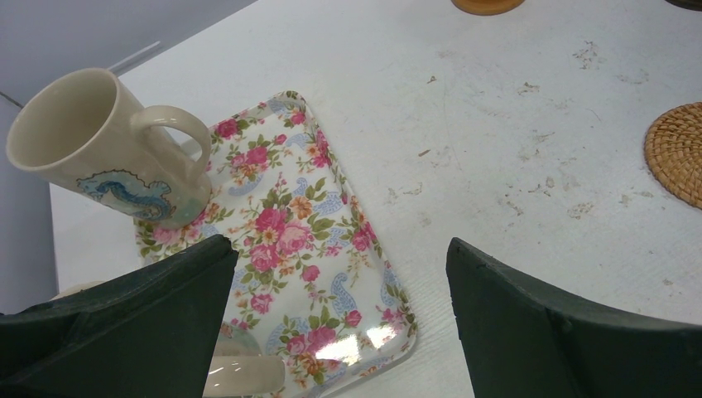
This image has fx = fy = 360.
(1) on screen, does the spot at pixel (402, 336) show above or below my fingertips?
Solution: The spot at pixel (402, 336) appears below the fingertips in the image.
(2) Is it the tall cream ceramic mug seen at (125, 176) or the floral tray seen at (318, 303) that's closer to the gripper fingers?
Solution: I'd say the floral tray.
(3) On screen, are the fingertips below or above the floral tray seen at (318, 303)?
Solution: The fingertips appear above the floral tray seen at (318, 303) in the picture.
